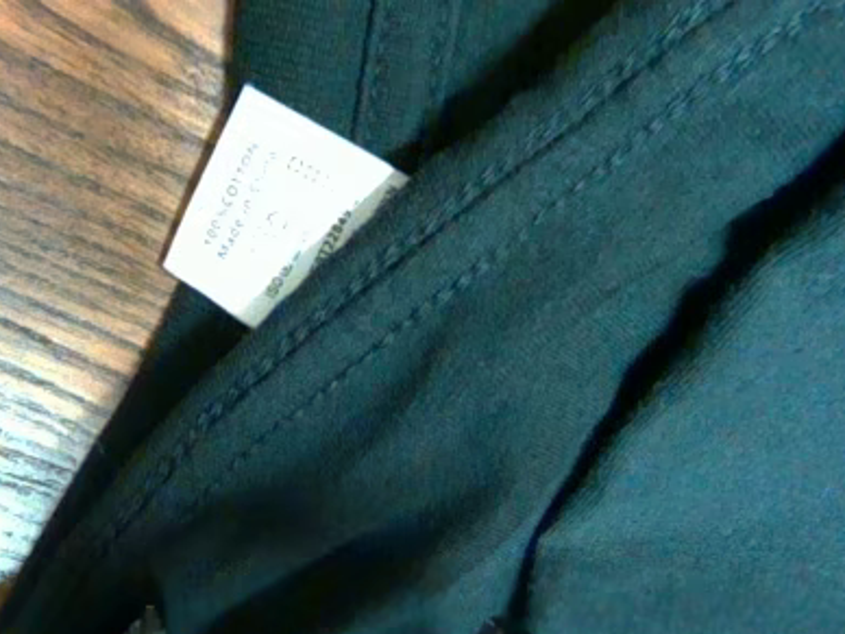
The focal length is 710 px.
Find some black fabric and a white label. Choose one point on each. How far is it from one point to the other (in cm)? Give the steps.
Black fabric: pixel (613, 412), depth ≈ 11.2 cm
White label: pixel (292, 188), depth ≈ 9.2 cm
Difference across the image ≈ 5.8 cm
Depth difference = 11.2 - 9.2 = 2.0 cm
Total distance = sqrt(difference across the image^2 + depth difference^2) = sqrt(5.8^2 + 2.0^2) = 6.1 cm
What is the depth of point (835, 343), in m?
0.114
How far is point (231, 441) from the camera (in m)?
0.100
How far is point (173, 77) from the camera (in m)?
0.089
